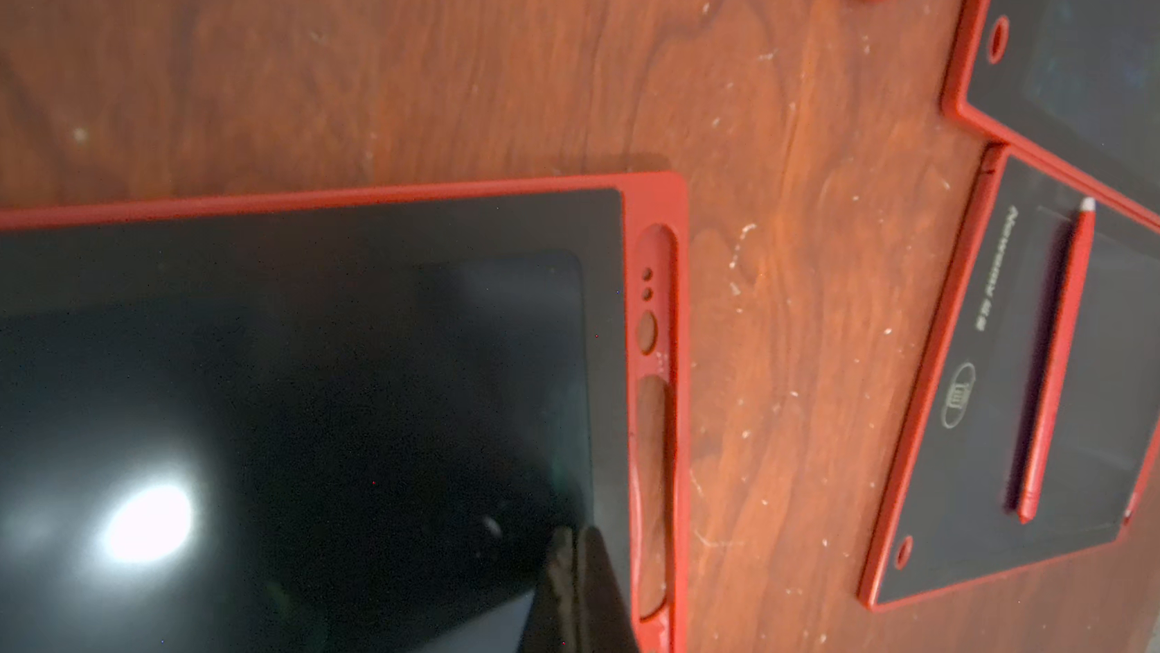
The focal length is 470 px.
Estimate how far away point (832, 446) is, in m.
0.133
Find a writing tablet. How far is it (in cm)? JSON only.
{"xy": [1104, 46], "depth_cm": 14.6}
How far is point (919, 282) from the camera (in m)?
0.135
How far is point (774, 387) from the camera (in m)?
0.118
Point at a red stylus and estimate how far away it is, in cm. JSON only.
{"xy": [1082, 237], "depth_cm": 15.5}
